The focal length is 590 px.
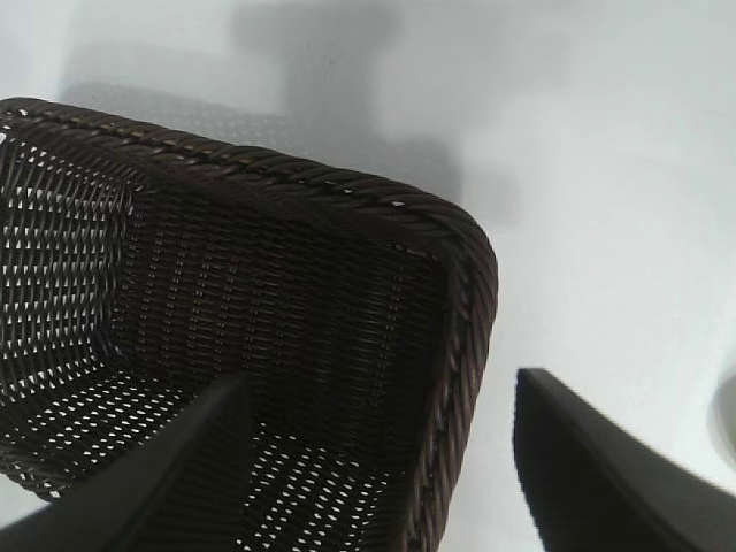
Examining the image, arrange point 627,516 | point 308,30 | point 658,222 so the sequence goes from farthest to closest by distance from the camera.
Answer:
point 308,30
point 658,222
point 627,516

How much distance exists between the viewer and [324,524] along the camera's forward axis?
290mm

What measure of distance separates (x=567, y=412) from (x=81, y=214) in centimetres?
33.6

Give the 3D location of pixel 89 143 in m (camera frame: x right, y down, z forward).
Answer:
(-0.134, -0.057, 0.281)

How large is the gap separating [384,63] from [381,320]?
0.141m

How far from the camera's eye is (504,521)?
0.985ft

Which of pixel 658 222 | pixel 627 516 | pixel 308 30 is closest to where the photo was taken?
pixel 627 516

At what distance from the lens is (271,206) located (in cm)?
31.1

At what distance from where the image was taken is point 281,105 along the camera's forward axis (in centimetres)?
34.5

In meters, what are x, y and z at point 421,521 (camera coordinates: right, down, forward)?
(0.018, 0.095, 0.219)

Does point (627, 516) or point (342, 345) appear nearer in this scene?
point (627, 516)

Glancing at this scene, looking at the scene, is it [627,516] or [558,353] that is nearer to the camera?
[627,516]

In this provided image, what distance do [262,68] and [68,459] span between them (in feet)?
0.786

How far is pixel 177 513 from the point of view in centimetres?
8.4

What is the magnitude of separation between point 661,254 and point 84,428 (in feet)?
1.035

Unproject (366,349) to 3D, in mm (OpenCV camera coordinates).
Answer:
(-3, 47, 323)

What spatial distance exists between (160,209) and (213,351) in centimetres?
9.5

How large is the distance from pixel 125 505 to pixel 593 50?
0.292 meters

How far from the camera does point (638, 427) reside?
0.282 meters

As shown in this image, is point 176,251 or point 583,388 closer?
point 583,388

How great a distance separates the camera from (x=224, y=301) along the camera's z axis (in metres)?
0.353

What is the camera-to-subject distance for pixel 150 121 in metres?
0.374

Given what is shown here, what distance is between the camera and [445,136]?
0.313 metres
